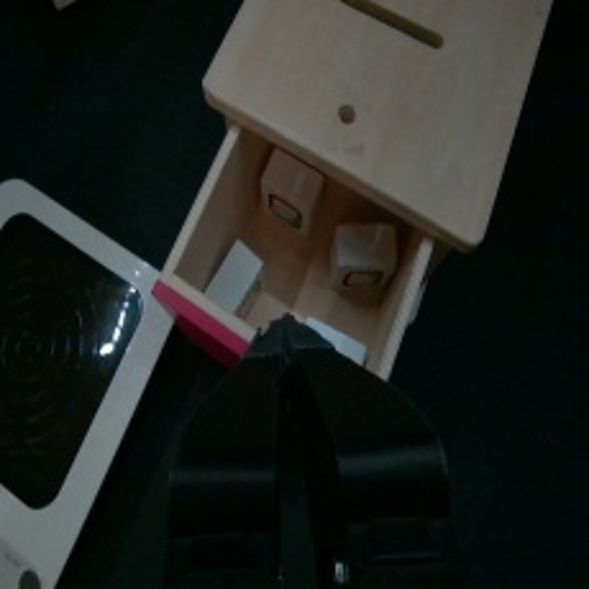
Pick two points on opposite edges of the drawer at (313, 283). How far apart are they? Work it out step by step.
True span ≈ 10.9 cm
Edges: (187, 223), (404, 326)
Span in pixels = √((404 − 187)² + (326 − 223)²) = 240 px
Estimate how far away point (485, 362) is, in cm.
25.9
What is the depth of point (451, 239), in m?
0.177
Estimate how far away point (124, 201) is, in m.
0.282
